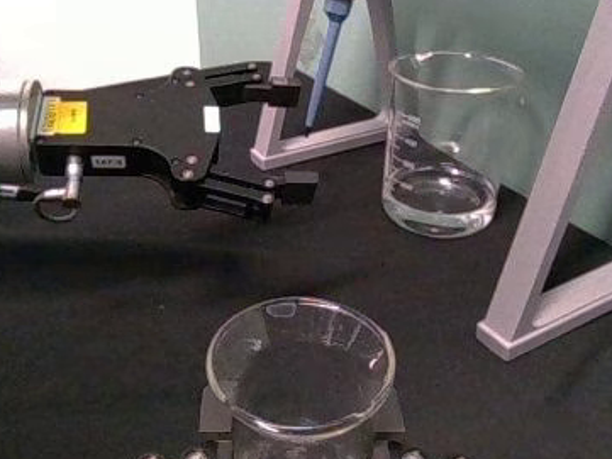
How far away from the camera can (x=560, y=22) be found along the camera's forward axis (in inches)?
19.04

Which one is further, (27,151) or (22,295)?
(22,295)

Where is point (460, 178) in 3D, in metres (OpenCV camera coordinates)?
(0.108, -0.036, 0.476)

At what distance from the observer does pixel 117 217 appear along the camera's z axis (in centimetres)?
50.9

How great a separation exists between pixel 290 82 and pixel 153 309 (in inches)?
6.42

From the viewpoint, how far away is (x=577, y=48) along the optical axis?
479mm

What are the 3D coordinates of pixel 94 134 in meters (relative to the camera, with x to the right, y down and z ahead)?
(-0.109, -0.049, 0.336)

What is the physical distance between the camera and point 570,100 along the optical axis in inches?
13.27

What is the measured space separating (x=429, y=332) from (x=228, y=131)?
340mm

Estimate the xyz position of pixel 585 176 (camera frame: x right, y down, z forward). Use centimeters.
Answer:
(14.2, -2.7, 34.7)

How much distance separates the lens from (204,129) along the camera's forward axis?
350 millimetres

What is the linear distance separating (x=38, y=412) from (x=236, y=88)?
206 mm

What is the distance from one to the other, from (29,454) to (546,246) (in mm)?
281

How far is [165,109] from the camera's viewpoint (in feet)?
1.159

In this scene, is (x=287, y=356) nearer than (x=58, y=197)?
Yes

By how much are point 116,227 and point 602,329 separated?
13.24 inches

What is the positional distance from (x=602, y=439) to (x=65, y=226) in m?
0.380

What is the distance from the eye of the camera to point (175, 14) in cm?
103.0

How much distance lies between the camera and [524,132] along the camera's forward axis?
542 millimetres

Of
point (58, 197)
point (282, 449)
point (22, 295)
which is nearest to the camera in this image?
point (282, 449)

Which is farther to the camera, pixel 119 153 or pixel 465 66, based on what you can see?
pixel 465 66

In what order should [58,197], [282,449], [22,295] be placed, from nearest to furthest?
[282,449]
[58,197]
[22,295]

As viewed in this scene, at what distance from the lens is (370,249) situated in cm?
48.0
